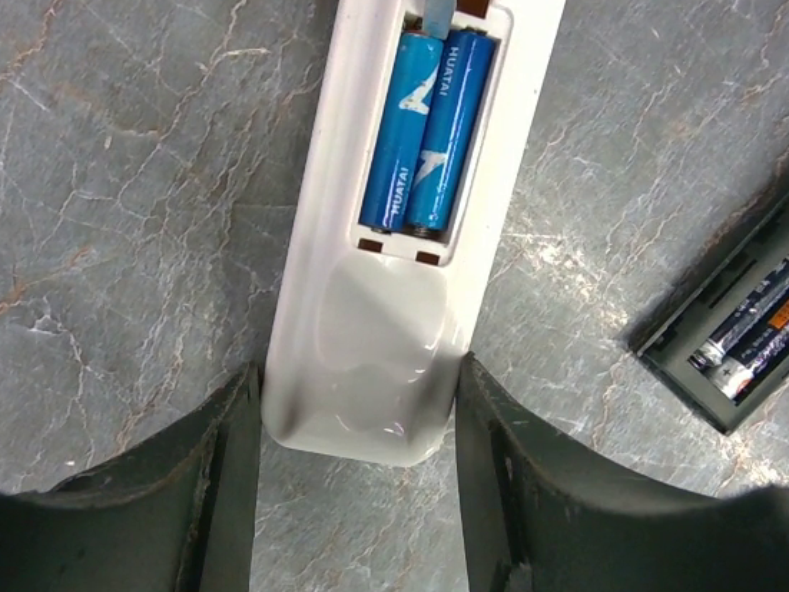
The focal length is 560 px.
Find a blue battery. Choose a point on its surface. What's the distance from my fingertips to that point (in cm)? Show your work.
Where the fingertips would meet: pixel (362, 377), depth ≈ 14.9 cm
Blue battery: pixel (414, 73), depth ≈ 12.2 cm
Forward = object depth − fingertip depth = 12.2 − 14.9 = -2.7 cm
Right of the fingertips ≈ 1.2 cm
Down from the fingertips ≈ -7.0 cm
Total distance = √(forward² + right² + down²) = √((-2.7)² + 1.2² + (-7.0)²) = 7.6 cm
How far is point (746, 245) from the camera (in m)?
0.15
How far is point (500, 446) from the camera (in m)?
0.09
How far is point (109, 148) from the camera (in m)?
0.14
